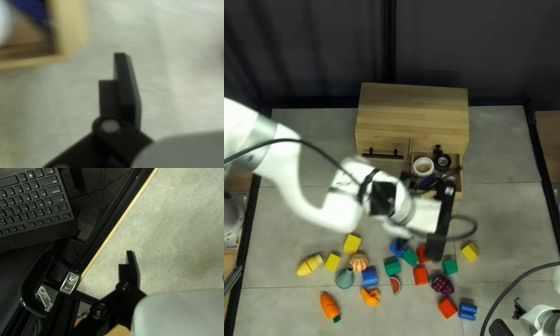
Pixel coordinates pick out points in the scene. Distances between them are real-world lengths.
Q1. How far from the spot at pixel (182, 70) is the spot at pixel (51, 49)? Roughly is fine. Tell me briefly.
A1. It's about 12 cm.

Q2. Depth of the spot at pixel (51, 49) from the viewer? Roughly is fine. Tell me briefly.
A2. It's 27 cm away.

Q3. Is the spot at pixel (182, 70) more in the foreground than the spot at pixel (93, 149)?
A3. no

